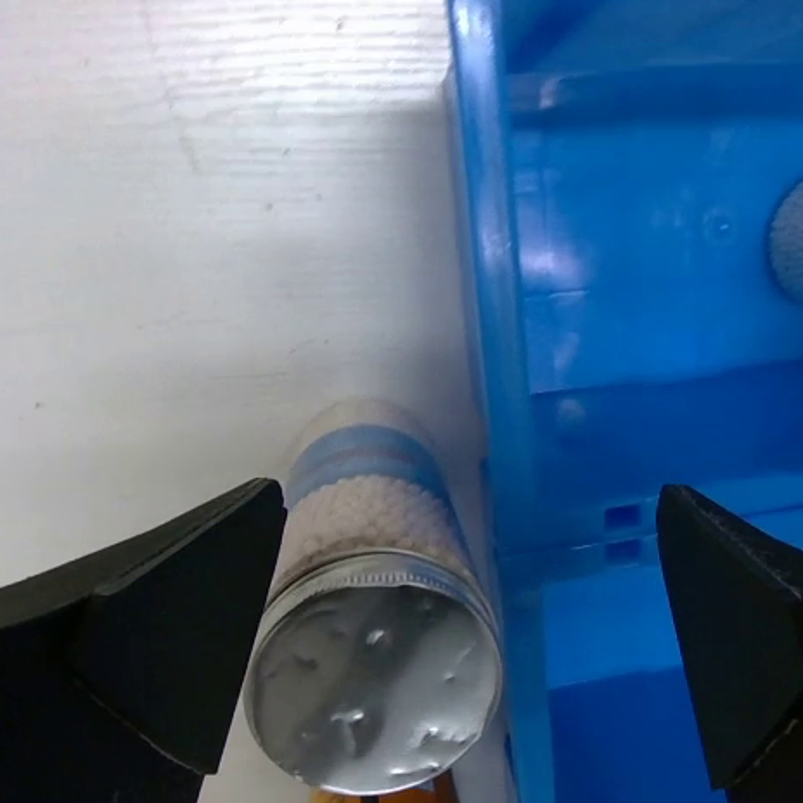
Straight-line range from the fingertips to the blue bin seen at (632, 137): 18.9 cm.
